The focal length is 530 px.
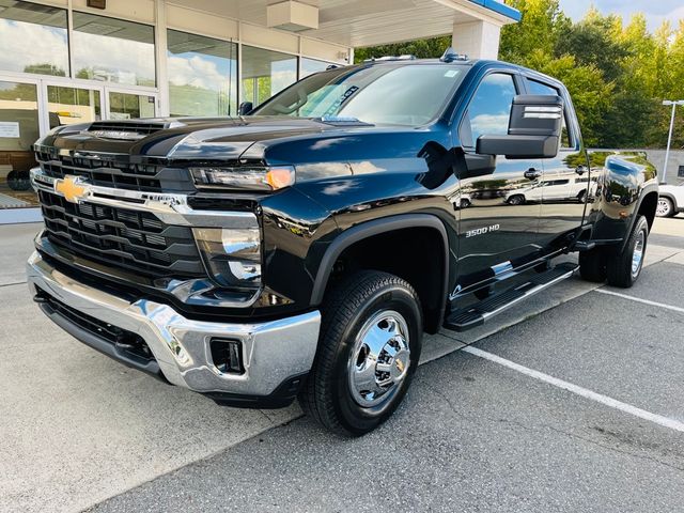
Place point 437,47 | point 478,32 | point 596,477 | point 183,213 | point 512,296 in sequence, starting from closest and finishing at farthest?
point 183,213, point 596,477, point 512,296, point 478,32, point 437,47

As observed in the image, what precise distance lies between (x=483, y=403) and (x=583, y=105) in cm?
4050

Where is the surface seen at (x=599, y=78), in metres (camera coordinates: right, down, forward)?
(19.32, -13.37, 39.53)

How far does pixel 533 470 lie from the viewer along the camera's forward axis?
8.32ft

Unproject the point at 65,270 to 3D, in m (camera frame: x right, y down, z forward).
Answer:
(-1.44, 0.08, 2.73)

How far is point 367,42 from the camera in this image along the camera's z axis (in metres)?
14.0

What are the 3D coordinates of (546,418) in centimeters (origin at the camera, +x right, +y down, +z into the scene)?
(119, 94, 305)

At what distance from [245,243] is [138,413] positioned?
1.41 metres

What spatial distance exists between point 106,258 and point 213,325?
800 millimetres

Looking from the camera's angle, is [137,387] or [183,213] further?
[137,387]

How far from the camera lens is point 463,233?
3.10m

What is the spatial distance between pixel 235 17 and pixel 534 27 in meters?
34.0

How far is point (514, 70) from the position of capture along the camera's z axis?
12.7 feet

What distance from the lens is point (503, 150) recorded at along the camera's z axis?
9.50 ft

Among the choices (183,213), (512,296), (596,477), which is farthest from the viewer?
(512,296)

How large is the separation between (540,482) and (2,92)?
9921 millimetres

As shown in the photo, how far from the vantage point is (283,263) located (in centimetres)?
215

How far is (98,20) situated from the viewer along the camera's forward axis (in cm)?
967

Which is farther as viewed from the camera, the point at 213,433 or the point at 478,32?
the point at 478,32

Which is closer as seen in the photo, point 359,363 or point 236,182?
point 236,182

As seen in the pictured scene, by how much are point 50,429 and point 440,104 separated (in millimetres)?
2803

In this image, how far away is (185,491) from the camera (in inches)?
90.3

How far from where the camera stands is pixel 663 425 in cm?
304
